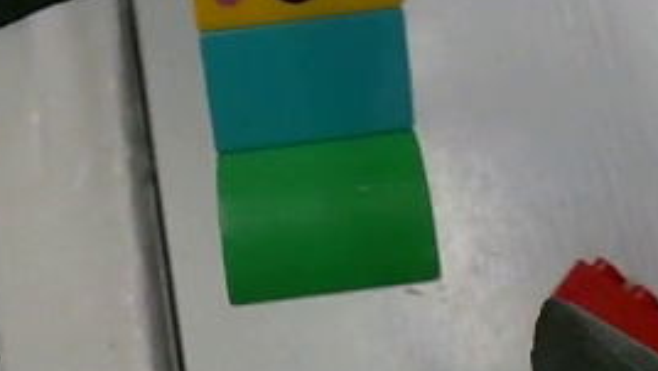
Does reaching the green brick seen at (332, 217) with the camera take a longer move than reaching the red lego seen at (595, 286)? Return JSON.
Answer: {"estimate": "no"}
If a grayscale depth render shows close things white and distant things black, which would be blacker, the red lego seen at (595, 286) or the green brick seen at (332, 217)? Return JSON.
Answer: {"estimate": "the red lego"}
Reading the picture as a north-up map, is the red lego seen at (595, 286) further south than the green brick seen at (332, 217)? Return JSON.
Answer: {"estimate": "yes"}
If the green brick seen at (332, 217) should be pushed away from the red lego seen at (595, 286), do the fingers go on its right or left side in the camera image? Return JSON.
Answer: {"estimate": "right"}
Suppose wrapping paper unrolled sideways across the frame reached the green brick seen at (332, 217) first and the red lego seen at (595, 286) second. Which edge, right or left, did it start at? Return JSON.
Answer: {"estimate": "left"}
